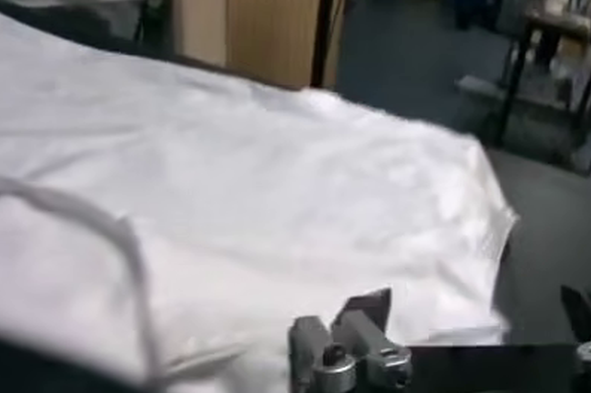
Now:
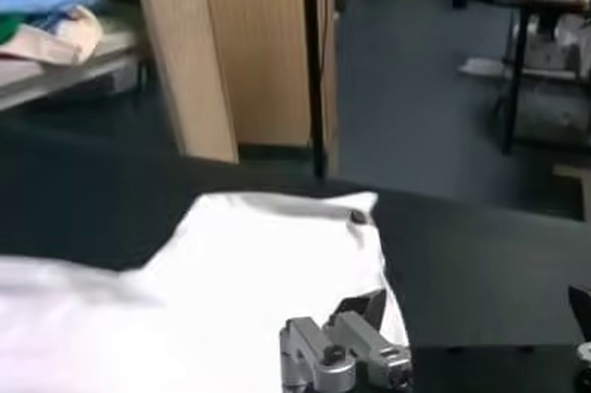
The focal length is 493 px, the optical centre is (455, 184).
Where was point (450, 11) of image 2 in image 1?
[452, 30]
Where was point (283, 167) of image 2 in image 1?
hidden
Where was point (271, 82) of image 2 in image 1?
[272, 57]
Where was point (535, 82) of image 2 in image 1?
[526, 107]
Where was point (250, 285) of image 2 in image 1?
[265, 159]
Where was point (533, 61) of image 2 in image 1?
[527, 88]
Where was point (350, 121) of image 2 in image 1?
hidden
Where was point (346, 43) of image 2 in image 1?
[346, 43]
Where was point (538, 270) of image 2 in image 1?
[532, 195]
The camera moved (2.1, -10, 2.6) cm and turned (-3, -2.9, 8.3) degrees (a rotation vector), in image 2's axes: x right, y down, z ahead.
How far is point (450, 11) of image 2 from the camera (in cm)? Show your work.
Same point in image 1: (452, 30)
Lens distortion: small
Corrected for the turn = (452, 30) rotated by (3, 2.9, -8.3) degrees = (453, 2)
Parallax in y = 2 − 11 = -9 px, too small to triangulate
Depth ≈ 519.3 cm
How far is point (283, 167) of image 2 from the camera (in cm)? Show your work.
Same point in image 1: hidden, so can't triangulate
Depth ≈ 207.2 cm
